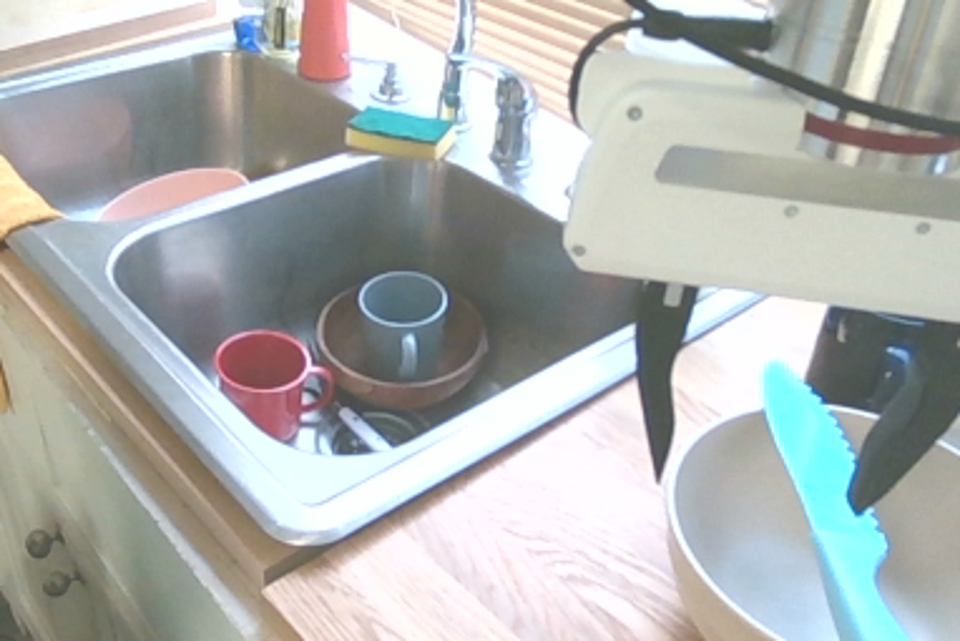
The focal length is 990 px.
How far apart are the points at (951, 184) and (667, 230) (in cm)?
9.3
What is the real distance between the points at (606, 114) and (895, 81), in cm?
9.0
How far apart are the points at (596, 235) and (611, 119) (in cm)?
4.4
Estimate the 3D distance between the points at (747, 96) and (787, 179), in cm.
3.4
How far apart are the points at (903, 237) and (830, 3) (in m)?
0.090
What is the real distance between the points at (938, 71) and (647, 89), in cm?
8.8
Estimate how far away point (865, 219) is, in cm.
34.5
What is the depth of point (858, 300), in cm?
35.9
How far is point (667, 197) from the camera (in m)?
0.358
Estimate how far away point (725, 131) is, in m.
0.343
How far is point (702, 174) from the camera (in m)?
0.354
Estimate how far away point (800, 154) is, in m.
0.343
